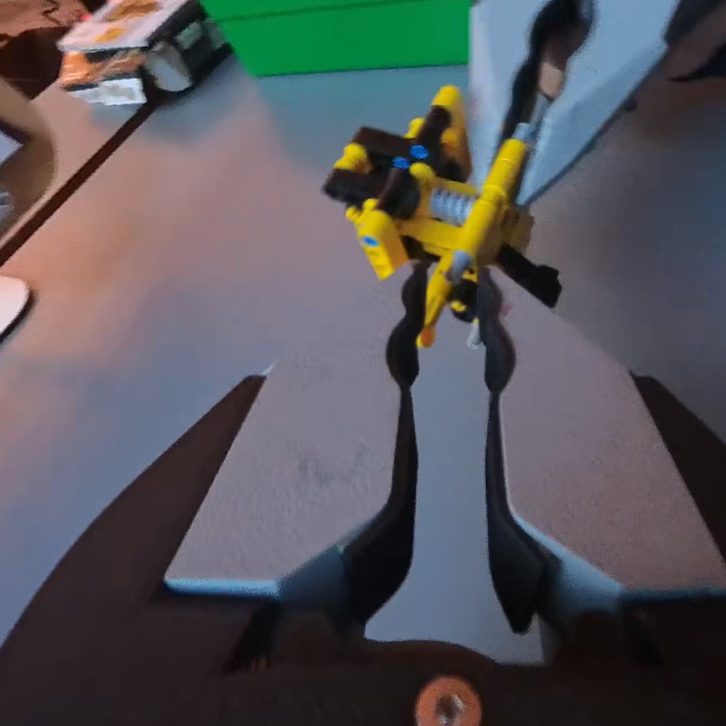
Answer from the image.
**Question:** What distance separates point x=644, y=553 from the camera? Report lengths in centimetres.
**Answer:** 6.4 cm.

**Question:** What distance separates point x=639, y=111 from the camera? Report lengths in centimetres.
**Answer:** 30.2 cm.

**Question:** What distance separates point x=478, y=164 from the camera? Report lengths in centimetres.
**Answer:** 16.6 cm.

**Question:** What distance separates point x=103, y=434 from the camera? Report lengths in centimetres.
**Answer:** 30.1 cm.

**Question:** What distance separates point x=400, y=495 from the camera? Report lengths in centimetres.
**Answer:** 7.6 cm.

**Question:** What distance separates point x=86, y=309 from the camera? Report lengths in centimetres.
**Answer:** 36.5 cm.

